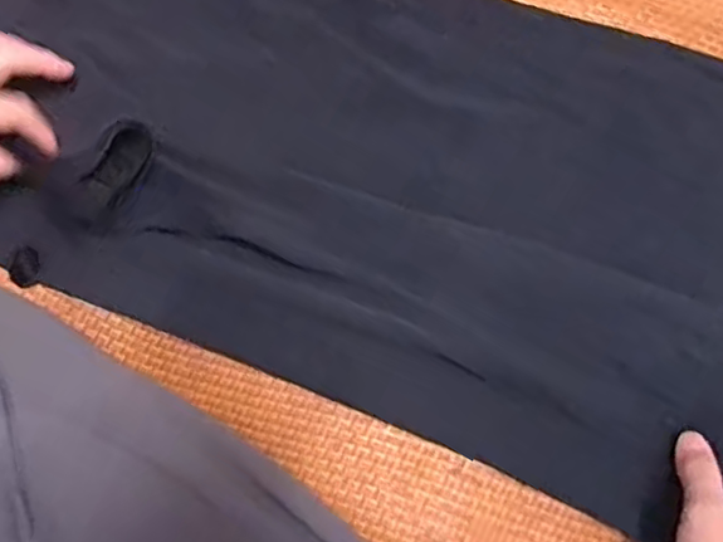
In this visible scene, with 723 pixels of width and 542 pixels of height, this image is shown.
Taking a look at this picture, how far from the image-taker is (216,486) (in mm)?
457

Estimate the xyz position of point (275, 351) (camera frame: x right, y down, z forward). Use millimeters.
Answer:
(-61, 51, 512)

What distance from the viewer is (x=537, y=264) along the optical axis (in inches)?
21.09

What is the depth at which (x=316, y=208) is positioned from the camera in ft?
1.68

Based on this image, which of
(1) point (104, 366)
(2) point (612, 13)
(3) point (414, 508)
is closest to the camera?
(1) point (104, 366)

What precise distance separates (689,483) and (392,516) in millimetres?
173

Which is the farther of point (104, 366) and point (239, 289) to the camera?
point (239, 289)

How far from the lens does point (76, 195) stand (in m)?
0.48

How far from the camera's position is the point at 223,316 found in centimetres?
51.3

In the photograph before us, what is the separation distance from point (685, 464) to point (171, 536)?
0.30m

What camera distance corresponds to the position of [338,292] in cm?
51.4

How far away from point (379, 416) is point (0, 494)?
226mm

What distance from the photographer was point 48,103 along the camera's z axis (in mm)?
484

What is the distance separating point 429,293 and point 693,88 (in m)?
0.25

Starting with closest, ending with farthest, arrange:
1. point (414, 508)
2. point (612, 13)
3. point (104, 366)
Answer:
point (104, 366) < point (414, 508) < point (612, 13)

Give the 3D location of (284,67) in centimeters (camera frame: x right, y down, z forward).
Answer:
(-5.7, -14.8, 51.1)

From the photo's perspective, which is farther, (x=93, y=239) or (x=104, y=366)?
(x=93, y=239)

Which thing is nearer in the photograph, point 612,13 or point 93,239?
point 93,239

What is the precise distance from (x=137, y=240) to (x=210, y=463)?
155mm

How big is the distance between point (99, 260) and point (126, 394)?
11.6 centimetres

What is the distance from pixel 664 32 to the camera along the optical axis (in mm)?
549

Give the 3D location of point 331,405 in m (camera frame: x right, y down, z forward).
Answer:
(-0.022, 0.083, 0.495)

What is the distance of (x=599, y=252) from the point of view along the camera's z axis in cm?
53.8
